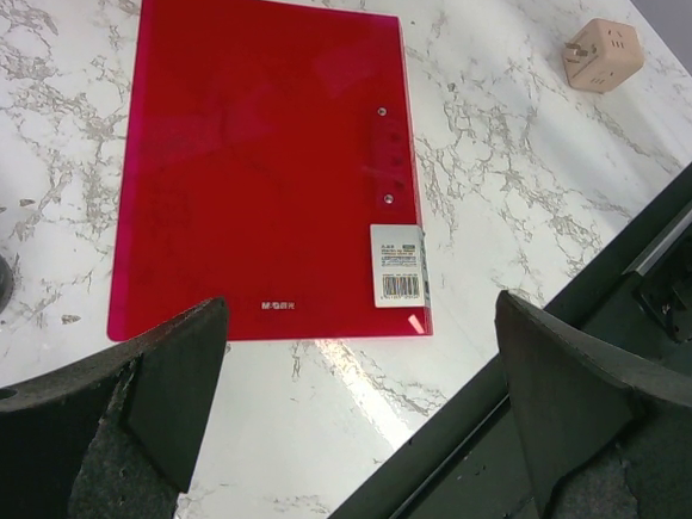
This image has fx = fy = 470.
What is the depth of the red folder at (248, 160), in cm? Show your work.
Physical size ≈ 23.9 cm
Opposite edges: (125, 161), (413, 159)
Size in the image = √((413 - 125)² + (161 - 159)²) = 288 px
Distance from the camera = focal length × physical size / size in the image = 470 × 23.9 / 288 = 39.0 cm
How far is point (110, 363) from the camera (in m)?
0.092
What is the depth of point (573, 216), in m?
0.482
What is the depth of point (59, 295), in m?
0.316
